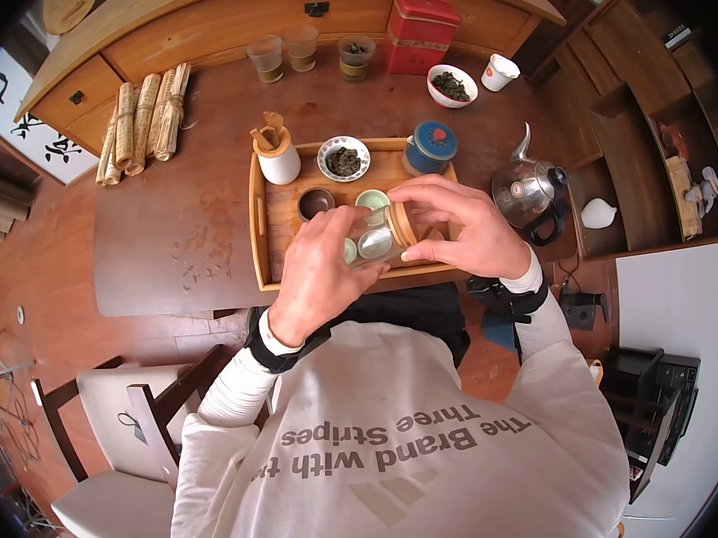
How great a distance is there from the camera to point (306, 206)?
0.45 m

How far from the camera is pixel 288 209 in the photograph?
1.518 feet

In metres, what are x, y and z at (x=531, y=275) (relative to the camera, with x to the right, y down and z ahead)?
(0.178, 0.007, 0.246)

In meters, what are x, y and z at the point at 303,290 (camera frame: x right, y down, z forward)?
(-0.052, 0.020, 0.258)

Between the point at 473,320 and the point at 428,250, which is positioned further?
the point at 473,320

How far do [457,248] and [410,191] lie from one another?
70mm

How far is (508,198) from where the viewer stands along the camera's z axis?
470 millimetres

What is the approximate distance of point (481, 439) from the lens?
0.624 ft

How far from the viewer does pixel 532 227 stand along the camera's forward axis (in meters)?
0.48

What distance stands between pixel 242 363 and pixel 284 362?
5.3 centimetres

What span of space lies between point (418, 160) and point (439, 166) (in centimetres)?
3.5

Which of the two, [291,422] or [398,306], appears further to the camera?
[398,306]

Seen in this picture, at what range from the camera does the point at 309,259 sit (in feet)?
0.84

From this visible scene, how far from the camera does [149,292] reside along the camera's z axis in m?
0.45

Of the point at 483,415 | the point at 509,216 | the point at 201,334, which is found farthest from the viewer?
the point at 201,334

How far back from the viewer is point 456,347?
0.56m

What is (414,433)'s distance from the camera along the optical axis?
8.45 inches

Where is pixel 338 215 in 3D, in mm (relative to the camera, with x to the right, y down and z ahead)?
(-19, -52, 263)

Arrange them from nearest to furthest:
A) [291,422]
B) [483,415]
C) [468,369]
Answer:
1. [483,415]
2. [291,422]
3. [468,369]

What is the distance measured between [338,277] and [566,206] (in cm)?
43.8

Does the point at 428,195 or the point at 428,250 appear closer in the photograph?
the point at 428,195

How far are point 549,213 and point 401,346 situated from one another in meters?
0.37

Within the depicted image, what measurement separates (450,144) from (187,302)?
540 millimetres
